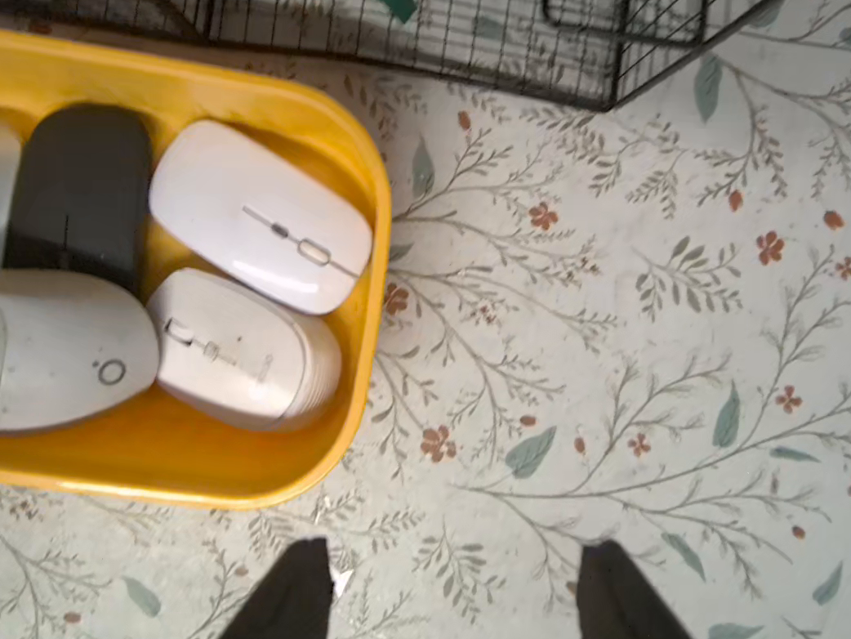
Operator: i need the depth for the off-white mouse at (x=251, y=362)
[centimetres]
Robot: 26.2
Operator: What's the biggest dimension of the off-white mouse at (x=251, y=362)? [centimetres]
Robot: 9.5
